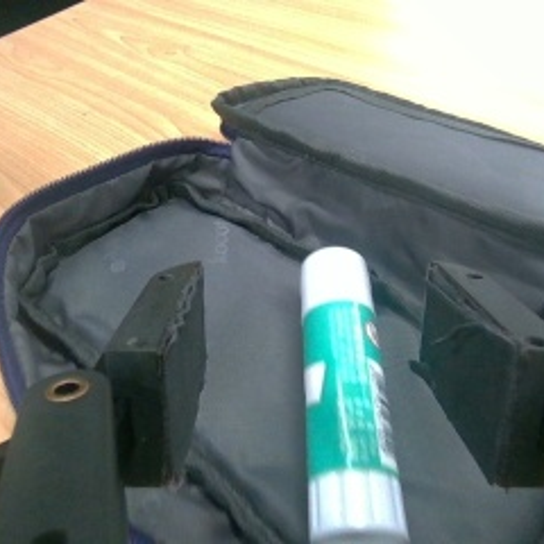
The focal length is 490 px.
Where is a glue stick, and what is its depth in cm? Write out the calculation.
Position in the image: (345, 384)
Opposite edges: (306, 397), (383, 394)
Span in the image = √((383 - 306)² + (397 - 394)²) = 77 px
True span ≈ 2.3 cm
Depth = focal length · true span / span in the image = 490 · 2.3 / 77 = 14.6 cm
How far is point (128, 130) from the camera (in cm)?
30.7
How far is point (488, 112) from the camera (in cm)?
28.2
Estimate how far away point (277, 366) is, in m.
0.179
